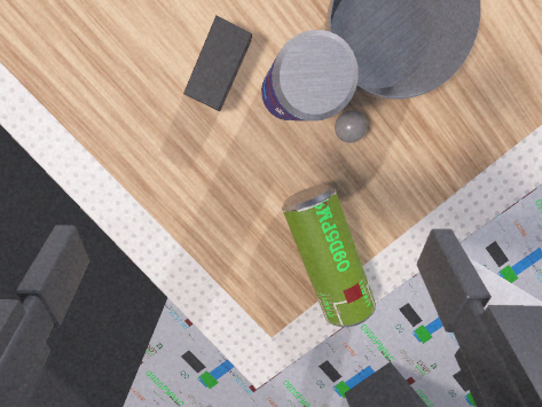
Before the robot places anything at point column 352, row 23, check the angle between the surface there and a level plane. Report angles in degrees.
0 degrees
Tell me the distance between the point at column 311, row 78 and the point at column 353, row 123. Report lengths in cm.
12.3 cm
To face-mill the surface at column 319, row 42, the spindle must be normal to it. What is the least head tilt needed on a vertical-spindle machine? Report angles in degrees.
0 degrees
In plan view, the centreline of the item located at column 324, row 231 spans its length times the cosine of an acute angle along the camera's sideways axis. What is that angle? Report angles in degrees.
69 degrees
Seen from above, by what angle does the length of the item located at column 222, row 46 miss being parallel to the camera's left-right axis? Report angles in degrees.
64 degrees
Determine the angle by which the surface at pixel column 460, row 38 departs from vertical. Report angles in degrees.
7 degrees
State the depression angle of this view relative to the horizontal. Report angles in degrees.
77 degrees
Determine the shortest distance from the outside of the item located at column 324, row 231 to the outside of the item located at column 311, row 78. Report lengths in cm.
6.7 cm
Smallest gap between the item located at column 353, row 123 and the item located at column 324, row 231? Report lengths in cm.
4.3 cm
